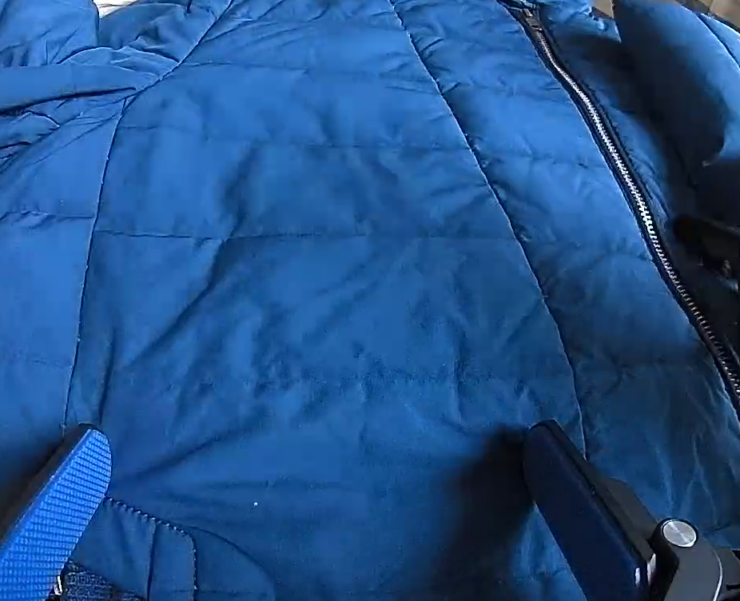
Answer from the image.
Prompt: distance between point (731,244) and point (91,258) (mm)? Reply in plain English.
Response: My estimate is 240 mm.

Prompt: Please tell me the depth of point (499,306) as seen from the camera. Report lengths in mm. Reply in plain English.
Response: 135 mm or so.

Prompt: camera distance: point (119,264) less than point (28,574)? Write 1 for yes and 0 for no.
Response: 0

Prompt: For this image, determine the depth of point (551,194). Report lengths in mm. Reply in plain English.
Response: I'd estimate 174 mm.

